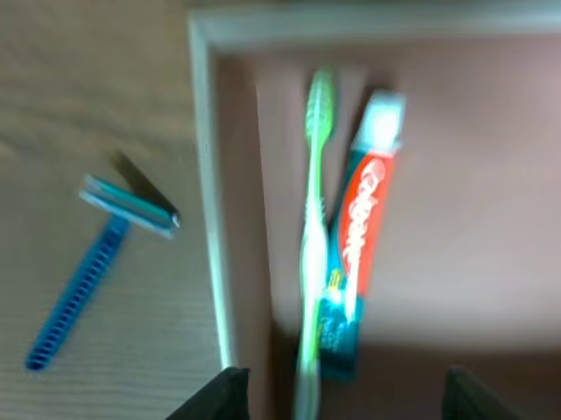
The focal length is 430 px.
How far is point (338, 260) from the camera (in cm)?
20.0
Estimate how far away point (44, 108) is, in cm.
20.7
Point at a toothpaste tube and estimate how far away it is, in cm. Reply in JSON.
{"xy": [354, 230], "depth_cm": 19.5}
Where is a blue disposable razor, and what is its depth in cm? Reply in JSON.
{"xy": [131, 210], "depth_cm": 20.9}
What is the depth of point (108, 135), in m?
0.210
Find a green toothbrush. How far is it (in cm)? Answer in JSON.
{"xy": [322, 97], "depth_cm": 20.2}
